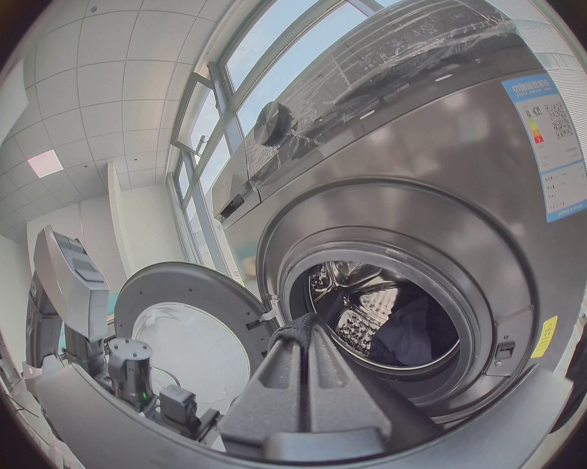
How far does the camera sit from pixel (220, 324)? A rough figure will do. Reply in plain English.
Relative to the camera, pixel (220, 324) sits at a depth of 31 cm.
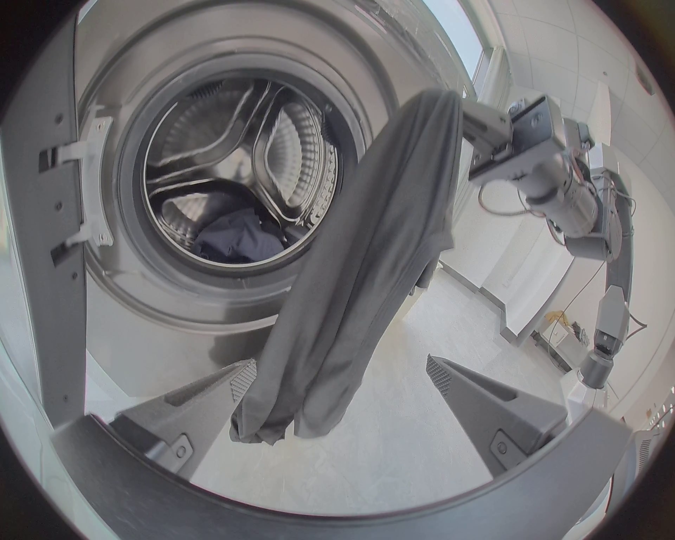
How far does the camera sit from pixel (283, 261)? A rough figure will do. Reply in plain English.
Relative to the camera, pixel (283, 261) sits at a depth of 34 cm.
